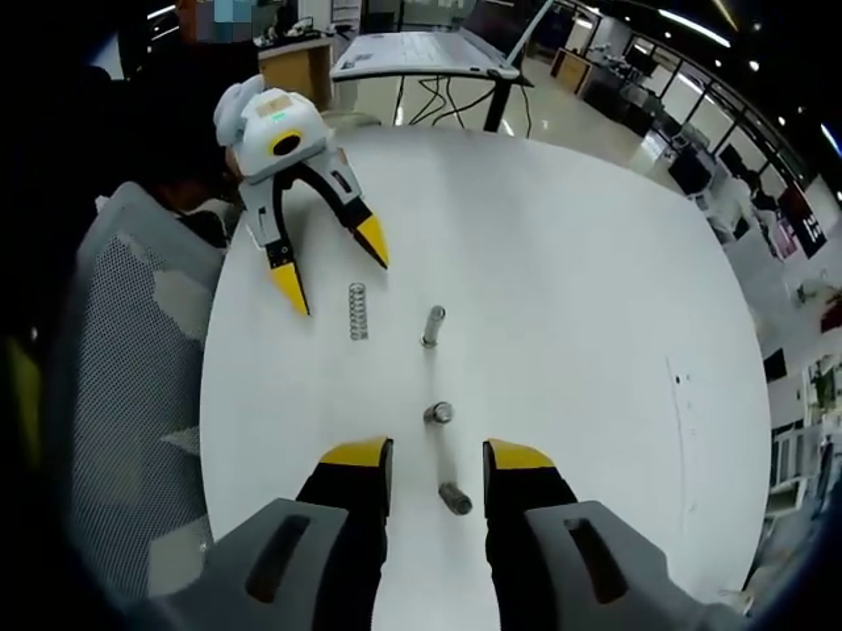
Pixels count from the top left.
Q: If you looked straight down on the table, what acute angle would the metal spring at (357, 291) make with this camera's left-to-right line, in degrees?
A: 84 deg
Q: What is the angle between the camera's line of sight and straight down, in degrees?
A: 25 deg
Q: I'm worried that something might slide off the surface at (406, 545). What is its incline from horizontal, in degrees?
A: 0 deg
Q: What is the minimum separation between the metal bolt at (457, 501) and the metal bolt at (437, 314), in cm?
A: 11.8 cm
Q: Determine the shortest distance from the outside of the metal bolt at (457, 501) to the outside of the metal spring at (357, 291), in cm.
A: 14.4 cm
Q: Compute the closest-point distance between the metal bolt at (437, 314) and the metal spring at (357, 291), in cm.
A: 5.0 cm
